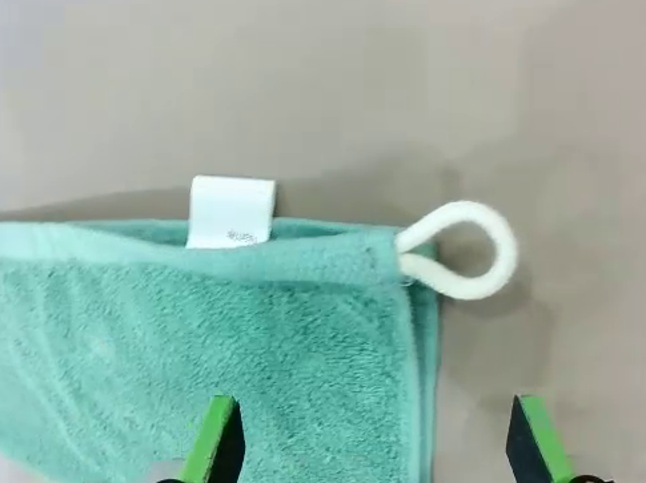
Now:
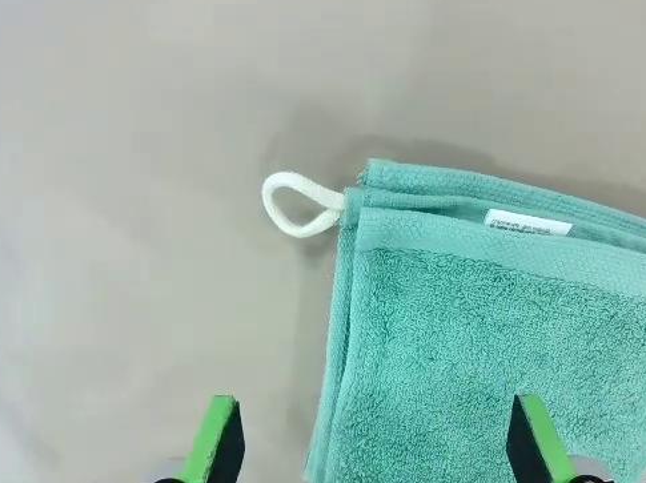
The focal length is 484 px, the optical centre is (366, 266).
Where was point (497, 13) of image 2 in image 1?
[84, 47]
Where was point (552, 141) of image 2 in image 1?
[143, 153]
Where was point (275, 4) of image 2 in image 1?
out of view
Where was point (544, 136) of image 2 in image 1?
[135, 149]
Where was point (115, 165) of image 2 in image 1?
out of view
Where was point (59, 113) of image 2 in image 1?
out of view
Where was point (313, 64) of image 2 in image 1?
[6, 137]
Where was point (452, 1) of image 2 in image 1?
[58, 53]
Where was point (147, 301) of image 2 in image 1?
out of view
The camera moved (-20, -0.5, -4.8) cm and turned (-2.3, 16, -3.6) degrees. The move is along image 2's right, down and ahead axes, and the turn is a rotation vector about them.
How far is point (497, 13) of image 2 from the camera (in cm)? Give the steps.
Match in image 1: (84, 47)
Lens distortion: too large to triangulate
Estimated depth ≈ 16.7 cm
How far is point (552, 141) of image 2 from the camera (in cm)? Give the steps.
Match in image 1: (143, 153)
Lens distortion: too large to triangulate
Estimated depth ≈ 18.3 cm
